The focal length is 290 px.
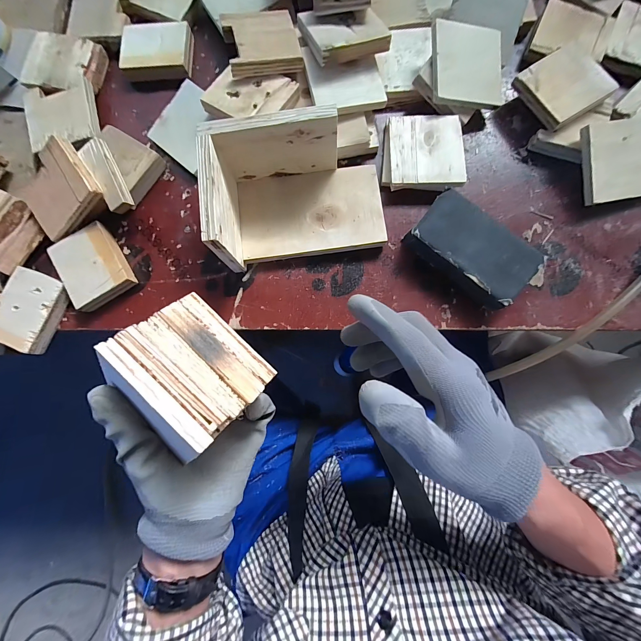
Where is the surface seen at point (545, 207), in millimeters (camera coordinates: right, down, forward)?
(283, -143, 359)

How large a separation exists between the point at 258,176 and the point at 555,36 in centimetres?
41.6

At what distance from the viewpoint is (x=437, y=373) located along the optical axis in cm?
18.3

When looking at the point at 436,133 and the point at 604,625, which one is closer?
the point at 604,625

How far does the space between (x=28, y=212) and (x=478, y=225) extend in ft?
1.804

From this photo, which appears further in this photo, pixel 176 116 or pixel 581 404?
pixel 581 404

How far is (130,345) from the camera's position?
18.1cm

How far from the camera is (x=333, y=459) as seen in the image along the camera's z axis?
405mm

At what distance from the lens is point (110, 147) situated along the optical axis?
0.357 metres

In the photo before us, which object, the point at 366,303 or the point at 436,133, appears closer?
the point at 366,303

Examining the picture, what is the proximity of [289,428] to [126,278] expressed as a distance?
1.041ft

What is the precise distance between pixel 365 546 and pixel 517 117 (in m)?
0.535

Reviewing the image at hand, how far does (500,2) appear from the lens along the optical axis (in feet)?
1.145

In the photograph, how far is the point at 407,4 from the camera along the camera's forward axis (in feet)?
1.262

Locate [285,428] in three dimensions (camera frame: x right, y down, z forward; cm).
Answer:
(-5.7, 17.6, 46.7)

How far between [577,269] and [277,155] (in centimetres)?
38.3

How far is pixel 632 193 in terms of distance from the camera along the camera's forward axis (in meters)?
0.348

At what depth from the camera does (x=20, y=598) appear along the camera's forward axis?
2.813ft

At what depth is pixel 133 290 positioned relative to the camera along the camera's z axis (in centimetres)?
35.9

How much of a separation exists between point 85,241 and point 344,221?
315 millimetres

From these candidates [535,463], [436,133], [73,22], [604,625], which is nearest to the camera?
[535,463]

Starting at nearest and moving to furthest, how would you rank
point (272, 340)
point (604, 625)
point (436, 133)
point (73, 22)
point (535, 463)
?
point (535, 463) < point (604, 625) < point (436, 133) < point (73, 22) < point (272, 340)

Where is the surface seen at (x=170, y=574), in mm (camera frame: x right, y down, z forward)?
(-116, 196, 220)
